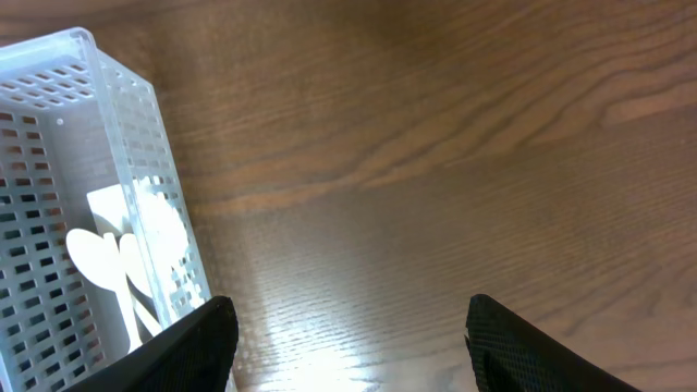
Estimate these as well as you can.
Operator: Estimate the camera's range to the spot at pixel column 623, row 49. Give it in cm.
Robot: 31.0 cm
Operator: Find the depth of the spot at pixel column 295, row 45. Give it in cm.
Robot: 31.3 cm
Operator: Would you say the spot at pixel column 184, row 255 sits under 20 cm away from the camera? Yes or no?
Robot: No
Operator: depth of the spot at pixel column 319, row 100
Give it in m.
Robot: 0.315 m
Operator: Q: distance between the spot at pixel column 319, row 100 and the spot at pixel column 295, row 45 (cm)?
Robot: 5.3 cm
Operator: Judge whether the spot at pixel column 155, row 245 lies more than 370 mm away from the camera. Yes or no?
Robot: No
